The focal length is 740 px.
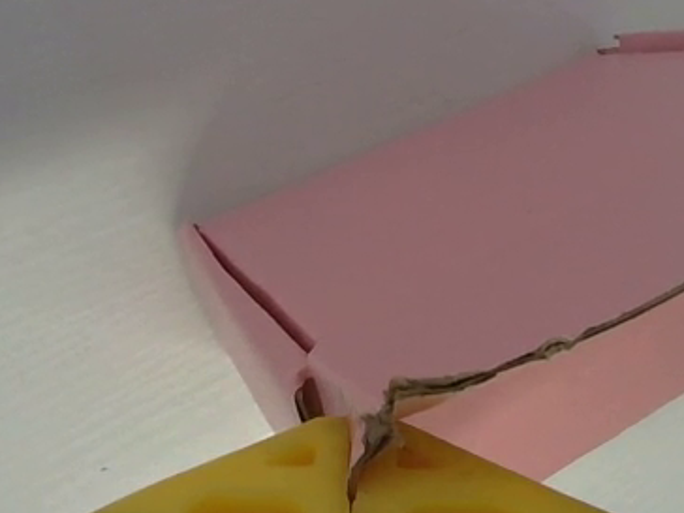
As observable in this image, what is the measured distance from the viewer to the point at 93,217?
194 mm

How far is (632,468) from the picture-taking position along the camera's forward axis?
0.833 ft

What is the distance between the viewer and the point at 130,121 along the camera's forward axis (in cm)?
19.4

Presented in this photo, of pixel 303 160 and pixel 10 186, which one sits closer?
pixel 10 186

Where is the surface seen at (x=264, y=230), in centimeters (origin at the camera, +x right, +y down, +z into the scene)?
(-1.9, -0.7, 17.9)

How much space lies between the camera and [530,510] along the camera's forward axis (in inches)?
2.77

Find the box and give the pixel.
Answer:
[583, 203]

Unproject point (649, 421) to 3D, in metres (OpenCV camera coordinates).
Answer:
(0.104, 0.056, 0.254)

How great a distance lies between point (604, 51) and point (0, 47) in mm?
180

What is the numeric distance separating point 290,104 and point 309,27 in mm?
23

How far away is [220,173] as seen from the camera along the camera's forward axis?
203 millimetres

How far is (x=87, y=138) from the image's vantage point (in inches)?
7.54

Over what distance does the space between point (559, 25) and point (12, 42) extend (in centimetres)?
16.3

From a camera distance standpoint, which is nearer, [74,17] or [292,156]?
[74,17]

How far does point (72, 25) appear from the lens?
188 mm

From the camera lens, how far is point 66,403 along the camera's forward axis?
19.7 centimetres

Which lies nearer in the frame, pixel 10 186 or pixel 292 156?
pixel 10 186
